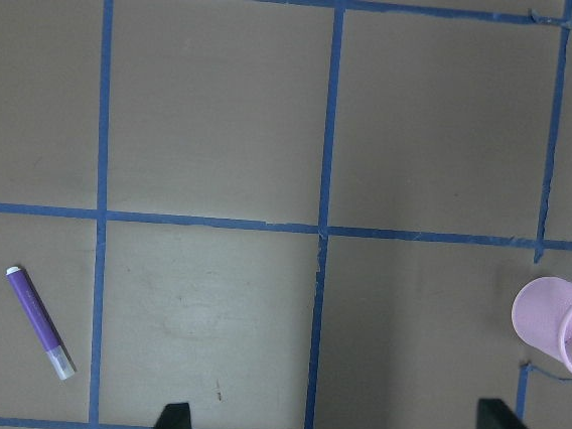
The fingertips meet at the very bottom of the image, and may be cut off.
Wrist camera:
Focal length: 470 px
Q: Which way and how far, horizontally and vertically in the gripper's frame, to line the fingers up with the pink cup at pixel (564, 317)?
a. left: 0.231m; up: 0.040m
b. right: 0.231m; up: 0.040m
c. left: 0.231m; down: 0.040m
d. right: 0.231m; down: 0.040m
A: d
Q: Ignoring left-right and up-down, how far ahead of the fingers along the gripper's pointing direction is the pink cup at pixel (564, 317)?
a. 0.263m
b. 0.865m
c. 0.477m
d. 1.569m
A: a
